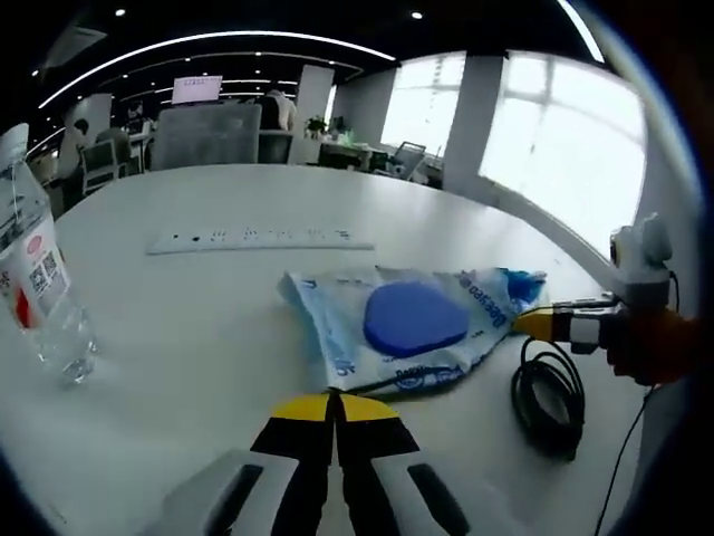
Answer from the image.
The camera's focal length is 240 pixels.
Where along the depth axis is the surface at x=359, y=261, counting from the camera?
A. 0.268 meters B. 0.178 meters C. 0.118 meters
A.

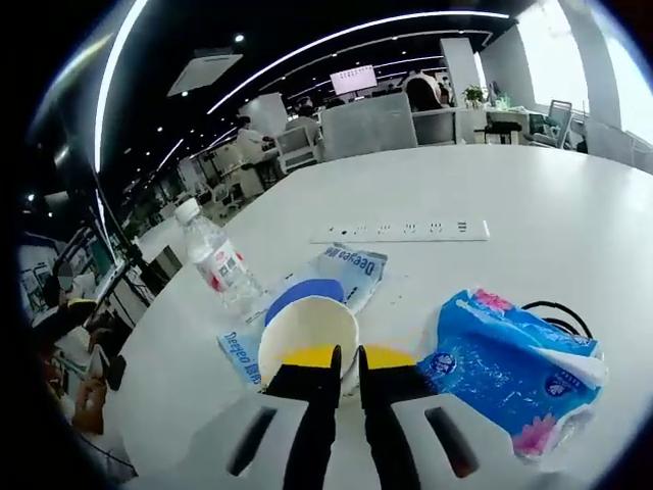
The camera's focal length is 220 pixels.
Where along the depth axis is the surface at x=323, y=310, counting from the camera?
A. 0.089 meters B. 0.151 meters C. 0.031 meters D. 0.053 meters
B.

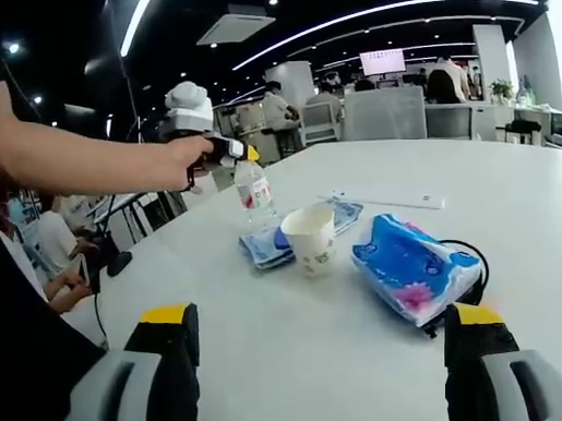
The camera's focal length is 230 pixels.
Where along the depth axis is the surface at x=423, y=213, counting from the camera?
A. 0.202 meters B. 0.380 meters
B.

